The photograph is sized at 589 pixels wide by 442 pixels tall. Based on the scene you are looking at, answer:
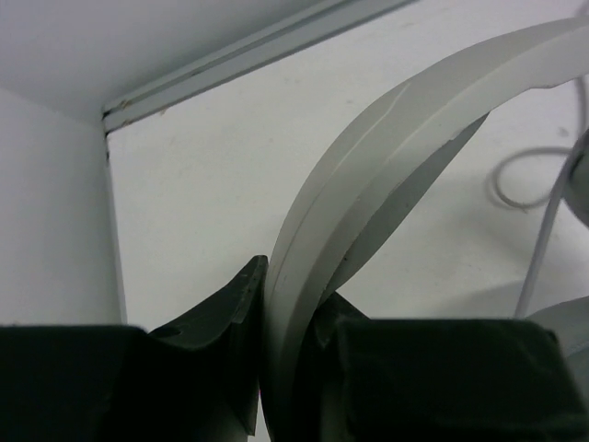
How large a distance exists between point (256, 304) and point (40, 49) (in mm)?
470

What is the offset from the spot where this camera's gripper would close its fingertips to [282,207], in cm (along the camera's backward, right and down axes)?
(-21.2, -0.8, -3.5)

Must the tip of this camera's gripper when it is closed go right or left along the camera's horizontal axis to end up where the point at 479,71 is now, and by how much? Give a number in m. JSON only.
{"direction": "right", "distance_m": 0.045}

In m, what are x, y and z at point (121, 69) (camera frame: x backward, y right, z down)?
(-0.456, -0.225, -0.200)

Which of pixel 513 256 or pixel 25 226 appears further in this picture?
pixel 25 226

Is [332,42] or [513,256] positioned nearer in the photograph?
[513,256]

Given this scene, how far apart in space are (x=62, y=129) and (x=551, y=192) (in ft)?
1.941

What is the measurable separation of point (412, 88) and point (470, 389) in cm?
7.5

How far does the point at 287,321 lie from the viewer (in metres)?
0.091

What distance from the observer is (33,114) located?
0.476m

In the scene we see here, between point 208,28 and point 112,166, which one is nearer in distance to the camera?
point 208,28

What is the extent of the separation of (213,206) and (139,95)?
215mm

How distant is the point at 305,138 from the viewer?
0.361m

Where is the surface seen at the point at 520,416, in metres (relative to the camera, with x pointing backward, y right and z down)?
(-0.029, 0.018, 0.015)

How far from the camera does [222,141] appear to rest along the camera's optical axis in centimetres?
39.7

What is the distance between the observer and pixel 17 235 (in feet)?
1.378

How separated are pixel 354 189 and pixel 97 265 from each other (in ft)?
1.694

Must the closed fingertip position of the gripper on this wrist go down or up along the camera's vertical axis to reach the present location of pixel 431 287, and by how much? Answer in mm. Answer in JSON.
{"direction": "down", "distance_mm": 36}

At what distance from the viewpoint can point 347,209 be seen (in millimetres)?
81

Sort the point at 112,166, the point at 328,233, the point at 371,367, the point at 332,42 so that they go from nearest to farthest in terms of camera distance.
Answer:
1. the point at 371,367
2. the point at 328,233
3. the point at 332,42
4. the point at 112,166

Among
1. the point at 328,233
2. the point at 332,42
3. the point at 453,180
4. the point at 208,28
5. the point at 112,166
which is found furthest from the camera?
the point at 112,166

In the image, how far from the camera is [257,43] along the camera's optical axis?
416mm

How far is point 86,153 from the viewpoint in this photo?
20.94 inches

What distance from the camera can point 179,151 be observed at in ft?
1.372

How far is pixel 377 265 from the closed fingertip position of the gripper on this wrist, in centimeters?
19.0

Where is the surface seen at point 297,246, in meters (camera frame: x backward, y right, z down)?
(-0.092, 0.000, 0.005)

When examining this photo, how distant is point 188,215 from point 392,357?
396mm
